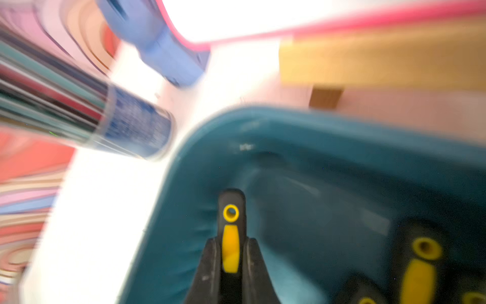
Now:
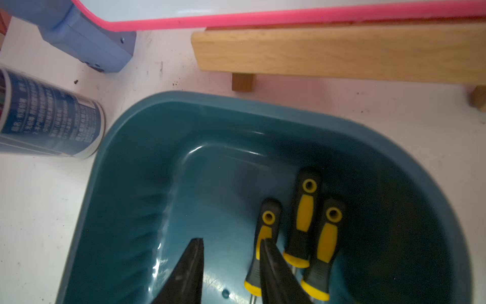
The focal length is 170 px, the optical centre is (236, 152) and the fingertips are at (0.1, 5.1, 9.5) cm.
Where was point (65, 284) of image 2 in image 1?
[129, 286]
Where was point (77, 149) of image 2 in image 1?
[148, 153]
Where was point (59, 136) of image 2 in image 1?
[137, 140]
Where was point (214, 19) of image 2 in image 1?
[305, 30]
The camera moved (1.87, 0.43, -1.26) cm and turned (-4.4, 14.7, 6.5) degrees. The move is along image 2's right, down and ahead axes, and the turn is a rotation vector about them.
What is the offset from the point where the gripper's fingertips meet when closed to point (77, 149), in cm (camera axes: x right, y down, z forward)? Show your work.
Match in image 1: (148, 153)
Lens distortion: small
Without the rotation = (148, 153) rotated by (4.4, -14.7, -6.5) degrees = (83, 154)
Parallax in x = 83 - 77 = 6 px, too small to triangulate
Estimated depth ≈ 17.2 cm
Right of the camera = (x - centre x) * depth / focal length = (77 - 236) * 17.2 / 170 = -16.1 cm
Down from the camera = (y - centre y) * depth / focal length = (149 - 152) * 17.2 / 170 = -0.3 cm
Offset = (right, down, depth) - fingertips = (-16.1, -0.3, 17.2) - (0.1, 5.1, 9.5) = (-16.2, -5.4, 7.7) cm
Would the fingertips close on that exact spot? no
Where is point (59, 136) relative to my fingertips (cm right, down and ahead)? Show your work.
Match in image 1: (137, 140)
Lens distortion: small
Without the rotation = (137, 140) rotated by (4.4, -14.7, -6.5) degrees = (64, 139)
Parallax in x = 64 - 59 = 5 px, too small to triangulate
Estimated depth ≈ 15.4 cm
Right of the camera ≈ -16.1 cm
Down from the camera ≈ -1.3 cm
Offset = (right, down, depth) - fingertips = (-16.1, -1.3, 15.4) - (0.1, 5.1, 9.5) = (-16.2, -6.4, 5.9) cm
Would the fingertips close on that exact spot? no
